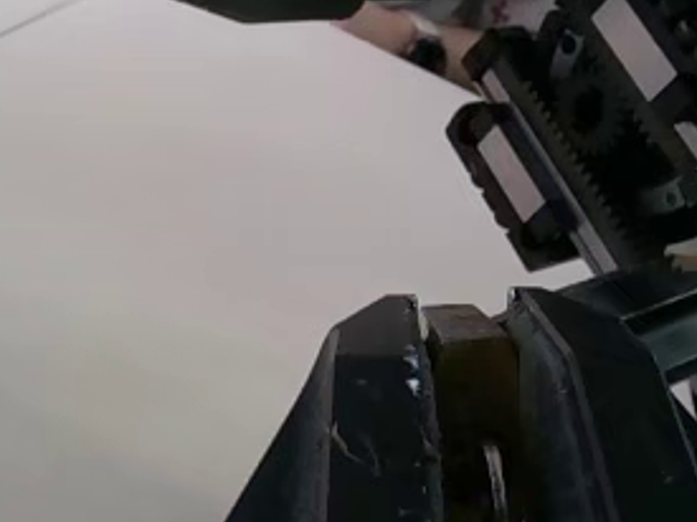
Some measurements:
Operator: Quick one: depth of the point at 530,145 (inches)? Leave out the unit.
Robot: 6.8
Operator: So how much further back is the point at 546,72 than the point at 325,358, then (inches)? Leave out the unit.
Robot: 3.5
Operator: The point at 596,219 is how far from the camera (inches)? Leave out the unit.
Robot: 6.6
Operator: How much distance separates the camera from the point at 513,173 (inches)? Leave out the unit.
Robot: 6.9
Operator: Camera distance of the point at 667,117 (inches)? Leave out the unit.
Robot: 5.9
